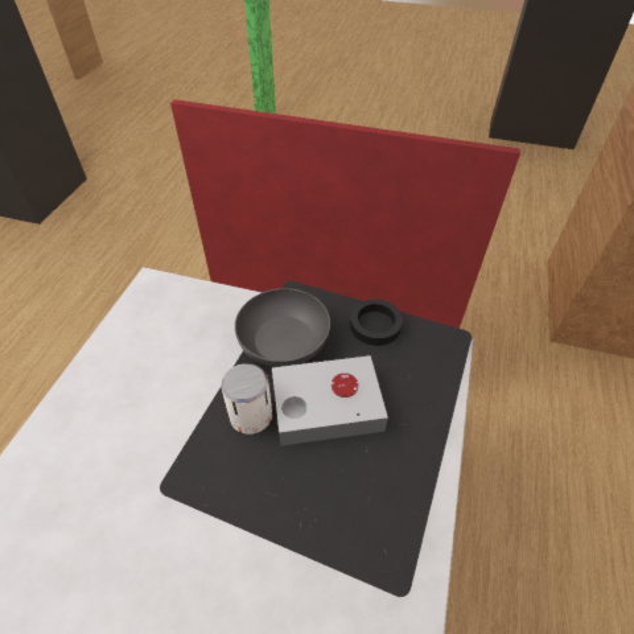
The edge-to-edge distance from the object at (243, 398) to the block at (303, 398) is 0.3 inches.
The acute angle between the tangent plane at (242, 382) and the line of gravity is 90°.
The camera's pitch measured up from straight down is 41°.
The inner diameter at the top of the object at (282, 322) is 7.0 inches.
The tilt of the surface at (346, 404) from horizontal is 1°.
